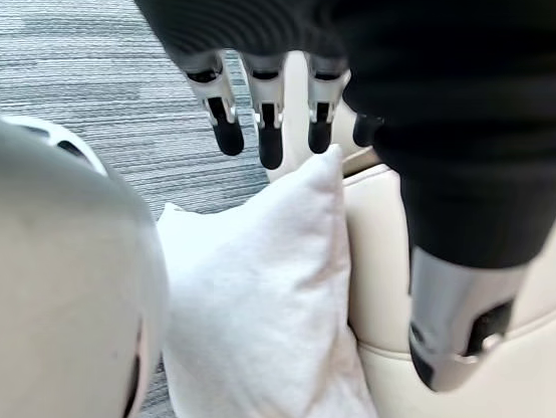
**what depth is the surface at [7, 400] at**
11.2 cm.

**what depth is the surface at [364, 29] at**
5.2 cm.

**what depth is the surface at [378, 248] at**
30.4 cm.

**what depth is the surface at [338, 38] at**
6.0 cm.

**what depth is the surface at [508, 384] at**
27.1 cm.

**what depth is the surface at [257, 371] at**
29.1 cm.

